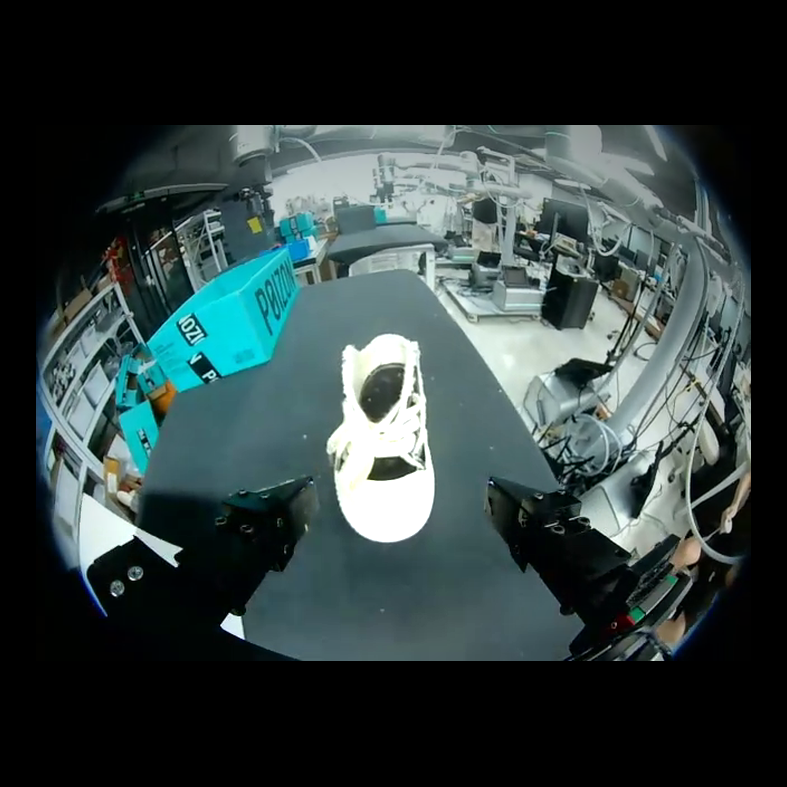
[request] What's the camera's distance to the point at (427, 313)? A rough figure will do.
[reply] 0.48 meters
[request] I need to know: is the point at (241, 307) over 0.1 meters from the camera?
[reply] Yes
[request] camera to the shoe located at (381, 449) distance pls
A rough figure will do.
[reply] 0.19 meters
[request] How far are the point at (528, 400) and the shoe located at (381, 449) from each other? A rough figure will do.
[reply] 1.05 meters
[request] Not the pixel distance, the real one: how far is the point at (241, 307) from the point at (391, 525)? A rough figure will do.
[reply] 0.39 meters
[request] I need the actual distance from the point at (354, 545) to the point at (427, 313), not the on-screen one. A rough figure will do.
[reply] 0.45 meters
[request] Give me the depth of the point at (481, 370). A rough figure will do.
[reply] 0.35 meters
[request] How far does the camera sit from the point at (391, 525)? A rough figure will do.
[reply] 0.18 meters
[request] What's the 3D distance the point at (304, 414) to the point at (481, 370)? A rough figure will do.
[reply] 0.27 meters
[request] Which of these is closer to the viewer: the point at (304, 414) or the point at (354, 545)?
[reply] The point at (354, 545)
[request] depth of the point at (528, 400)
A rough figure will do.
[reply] 1.04 meters
